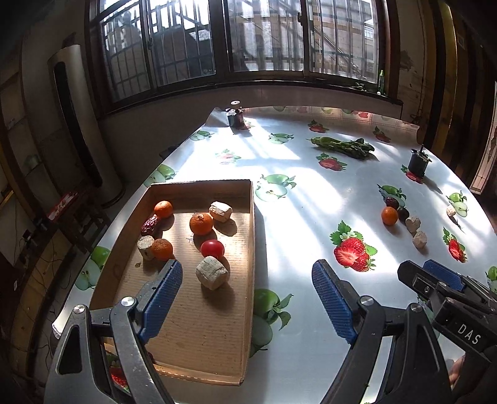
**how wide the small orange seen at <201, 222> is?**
1.4 inches.

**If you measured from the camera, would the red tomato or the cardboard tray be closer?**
The cardboard tray.

